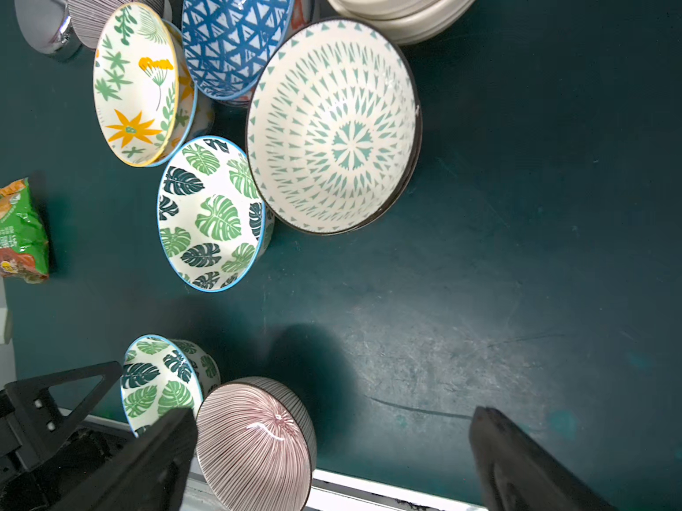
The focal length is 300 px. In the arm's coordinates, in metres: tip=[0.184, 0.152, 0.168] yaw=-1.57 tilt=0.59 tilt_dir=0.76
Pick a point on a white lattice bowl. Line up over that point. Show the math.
White lattice bowl: pixel (333, 122)
Spot straight below the gripper: (405, 319)
Gap right in the picture ≈ -0.052 m
Gap up in the picture ≈ 0.144 m
Picture right, in the arm's axes = (cos(yaw), sin(yaw)) = (cos(-1.57), sin(-1.57)) = (0.001, -1.000)
Picture up, in the arm's axes = (-sin(yaw), cos(yaw)) = (1.000, 0.001)
Move = gap right * picture right + gap up * picture up = -0.052 * (0.001, -1.000) + 0.144 * (1.000, 0.001) = (0.144, 0.052) m
New position = tip + move = (0.184, 0.152) + (0.144, 0.052) = (0.328, 0.204) m
Length of the move = sqrt(0.144^2 + 0.052^2) = 0.153 m
Lined up already (within 0.02 m)? 0.153 >= 0.02, so no
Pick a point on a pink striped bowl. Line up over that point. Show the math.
Pink striped bowl: pixel (257, 443)
Spot straight below the gripper: (405, 319)
Gap right in the picture ≈ -0.125 m
Gap up in the picture ≈ -0.114 m
Picture right, in the arm's axes = (cos(yaw), sin(yaw)) = (cos(-1.57), sin(-1.57)) = (0.001, -1.000)
Picture up, in the arm's axes = (-sin(yaw), cos(yaw)) = (1.000, 0.001)
Move = gap right * picture right + gap up * picture up = -0.125 * (0.001, -1.000) + (-0.114) * (1.000, 0.001) = (-0.114, 0.125) m
New position = tip + move = (0.184, 0.152) + (-0.114, 0.125) = (0.070, 0.277) m
Length of the move = sqrt((-0.114)^2 + 0.125^2) = 0.169 m
Lined up already (within 0.02 m)? 0.169 >= 0.02, so no
